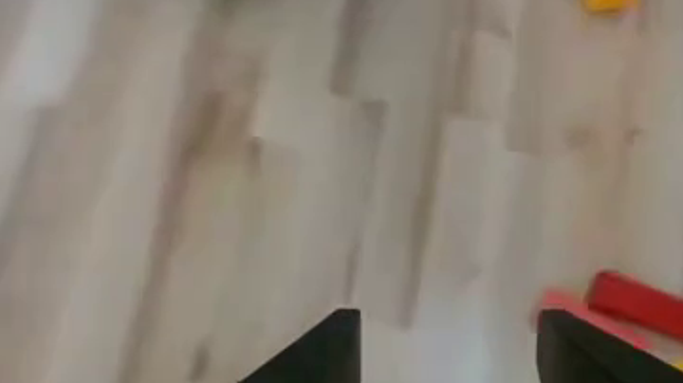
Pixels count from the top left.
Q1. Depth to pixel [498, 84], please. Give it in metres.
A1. 0.447 metres

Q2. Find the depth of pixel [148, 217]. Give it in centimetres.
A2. 41.8 centimetres

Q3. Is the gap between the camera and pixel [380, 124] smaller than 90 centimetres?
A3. yep

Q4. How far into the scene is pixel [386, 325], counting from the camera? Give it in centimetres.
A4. 39.1 centimetres

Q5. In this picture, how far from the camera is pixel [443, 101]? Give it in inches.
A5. 17.4 inches

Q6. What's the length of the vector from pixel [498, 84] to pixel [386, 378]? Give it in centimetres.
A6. 22.5 centimetres

